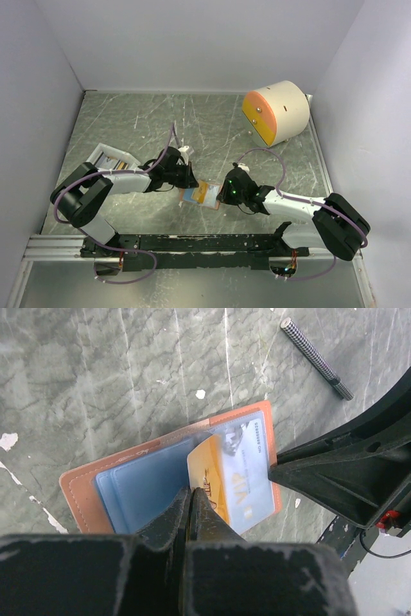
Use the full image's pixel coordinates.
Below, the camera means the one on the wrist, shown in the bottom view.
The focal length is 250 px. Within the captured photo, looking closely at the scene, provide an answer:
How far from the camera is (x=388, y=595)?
495 mm

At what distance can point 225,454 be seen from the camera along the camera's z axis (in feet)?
0.604

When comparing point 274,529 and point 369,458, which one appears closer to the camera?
point 369,458

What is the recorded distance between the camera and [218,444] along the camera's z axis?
0.581 feet

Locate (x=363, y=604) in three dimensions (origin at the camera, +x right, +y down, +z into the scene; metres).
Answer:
(0.268, 0.237, 0.420)

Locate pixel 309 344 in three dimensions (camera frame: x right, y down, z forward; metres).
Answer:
(0.092, -0.105, 0.218)

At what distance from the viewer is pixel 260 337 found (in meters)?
0.196

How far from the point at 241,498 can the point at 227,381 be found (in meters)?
0.091

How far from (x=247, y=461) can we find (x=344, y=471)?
7.0 cm

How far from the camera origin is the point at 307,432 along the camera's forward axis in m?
0.251

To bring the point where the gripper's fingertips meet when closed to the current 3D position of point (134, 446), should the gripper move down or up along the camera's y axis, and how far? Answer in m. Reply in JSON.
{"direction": "up", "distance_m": 0.029}

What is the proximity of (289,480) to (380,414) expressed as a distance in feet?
0.256

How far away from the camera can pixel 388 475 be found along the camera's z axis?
165 millimetres

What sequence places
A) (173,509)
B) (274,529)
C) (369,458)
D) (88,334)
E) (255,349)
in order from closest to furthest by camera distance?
(173,509) < (88,334) < (369,458) < (255,349) < (274,529)

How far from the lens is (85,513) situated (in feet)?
0.463

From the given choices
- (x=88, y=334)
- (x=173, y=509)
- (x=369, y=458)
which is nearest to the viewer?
(x=173, y=509)

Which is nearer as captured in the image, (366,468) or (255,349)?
(366,468)

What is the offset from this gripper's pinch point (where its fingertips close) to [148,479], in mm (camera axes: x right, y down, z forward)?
(-36, -9, 6)

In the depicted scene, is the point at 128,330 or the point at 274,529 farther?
the point at 274,529

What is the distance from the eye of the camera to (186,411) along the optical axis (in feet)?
0.554

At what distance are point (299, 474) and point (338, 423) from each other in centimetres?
12.9

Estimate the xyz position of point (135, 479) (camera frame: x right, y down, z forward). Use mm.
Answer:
(-42, 9, 151)

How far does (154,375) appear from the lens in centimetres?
15.2

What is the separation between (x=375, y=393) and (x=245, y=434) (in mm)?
242

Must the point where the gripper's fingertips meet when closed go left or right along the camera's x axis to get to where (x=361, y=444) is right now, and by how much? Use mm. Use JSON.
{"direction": "right", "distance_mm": 102}

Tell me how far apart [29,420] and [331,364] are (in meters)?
0.268

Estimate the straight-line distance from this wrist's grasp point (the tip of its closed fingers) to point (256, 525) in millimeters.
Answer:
99
